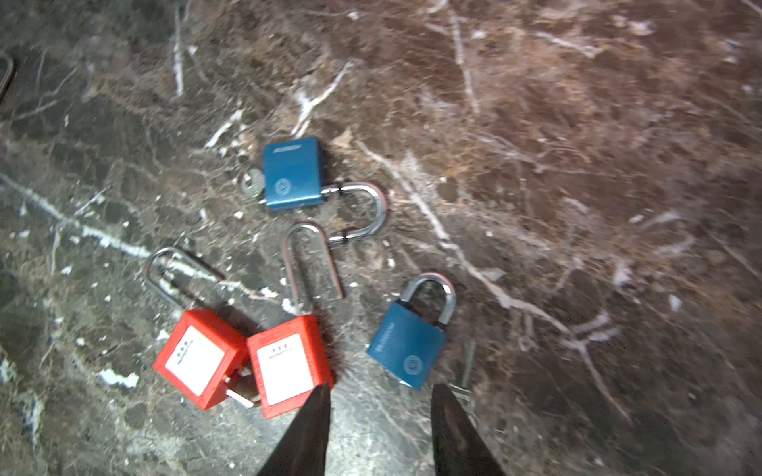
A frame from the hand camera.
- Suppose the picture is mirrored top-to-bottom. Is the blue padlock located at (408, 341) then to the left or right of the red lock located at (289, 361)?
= right
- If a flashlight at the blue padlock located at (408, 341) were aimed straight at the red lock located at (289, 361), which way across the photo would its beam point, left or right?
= left
